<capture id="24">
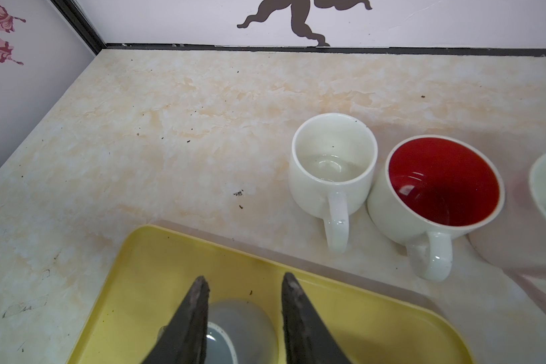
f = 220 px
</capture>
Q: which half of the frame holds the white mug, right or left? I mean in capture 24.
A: right
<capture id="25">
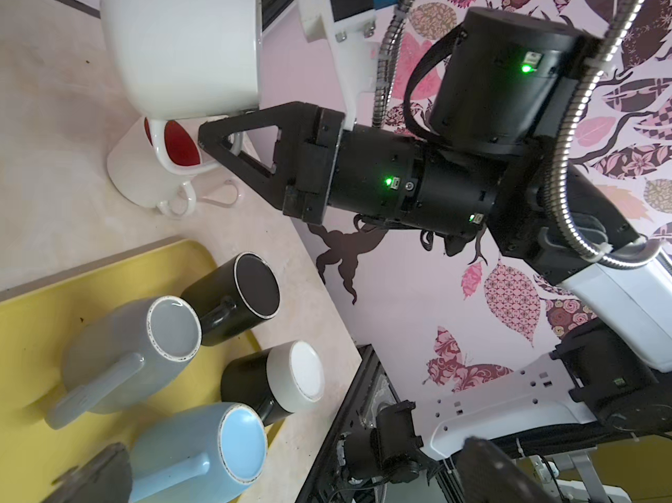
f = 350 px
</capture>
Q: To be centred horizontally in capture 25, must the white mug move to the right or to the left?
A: right
